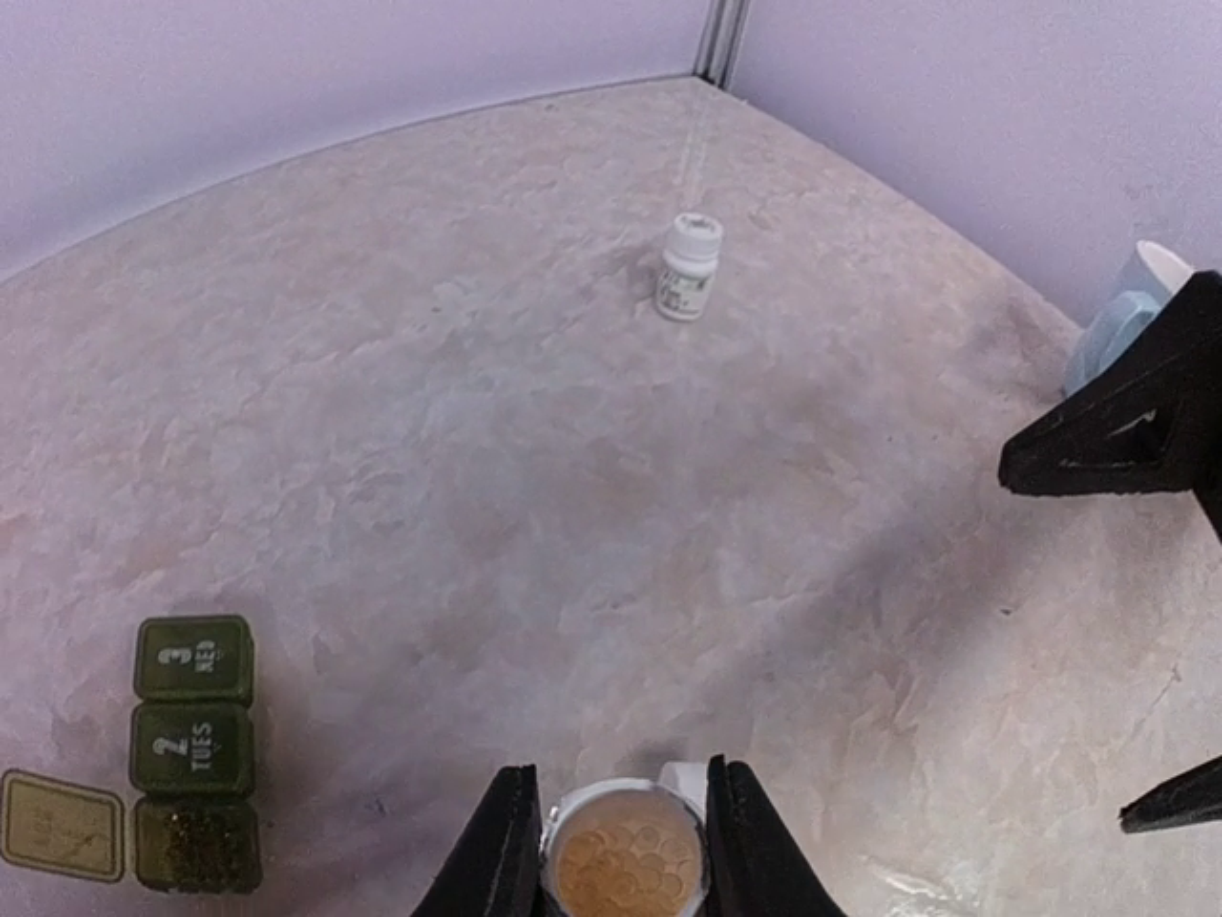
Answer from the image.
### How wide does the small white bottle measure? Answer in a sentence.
The width of the small white bottle is 26 millimeters.

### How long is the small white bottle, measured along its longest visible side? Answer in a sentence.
The estimated length of the small white bottle is 55 millimeters.

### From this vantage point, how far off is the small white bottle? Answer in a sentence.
The depth at the small white bottle is 316 millimeters.

